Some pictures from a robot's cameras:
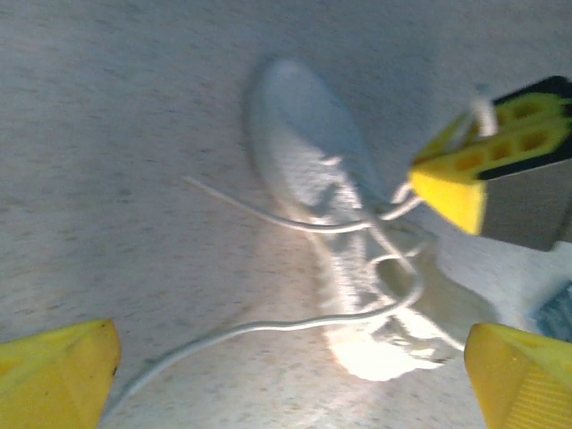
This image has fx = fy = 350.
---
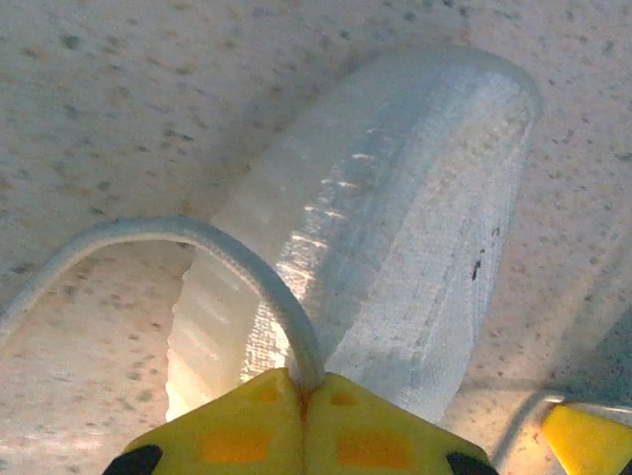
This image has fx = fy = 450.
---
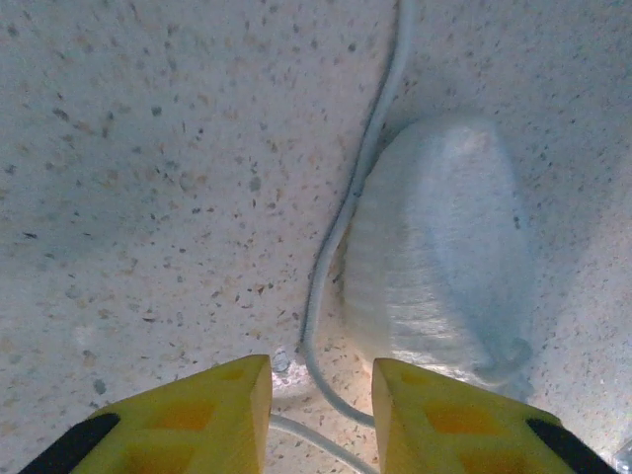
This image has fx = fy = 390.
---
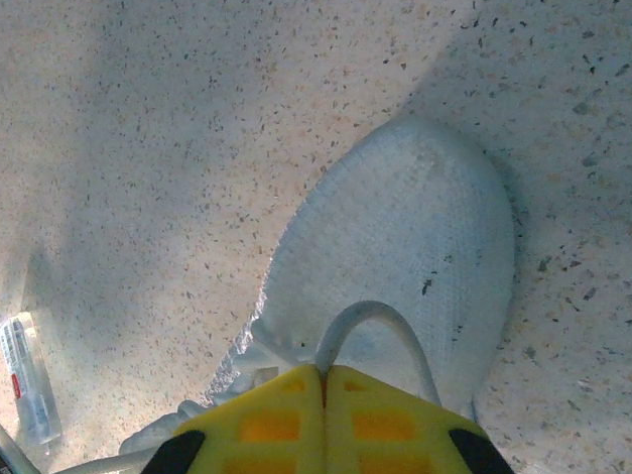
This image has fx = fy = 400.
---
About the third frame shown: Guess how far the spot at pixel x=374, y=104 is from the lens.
15.1 cm from the camera.
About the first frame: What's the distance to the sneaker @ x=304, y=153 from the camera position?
I'd say 23.4 cm.
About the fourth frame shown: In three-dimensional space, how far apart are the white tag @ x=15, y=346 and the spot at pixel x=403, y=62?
About 42.5 cm.
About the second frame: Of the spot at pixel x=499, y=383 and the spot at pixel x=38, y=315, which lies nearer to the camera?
The spot at pixel x=38, y=315.
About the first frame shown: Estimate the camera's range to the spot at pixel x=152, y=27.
Estimated at 25.5 cm.
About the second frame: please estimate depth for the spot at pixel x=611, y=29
Around 16.7 cm.
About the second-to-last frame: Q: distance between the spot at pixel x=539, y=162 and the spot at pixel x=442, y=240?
roughly 9.8 cm
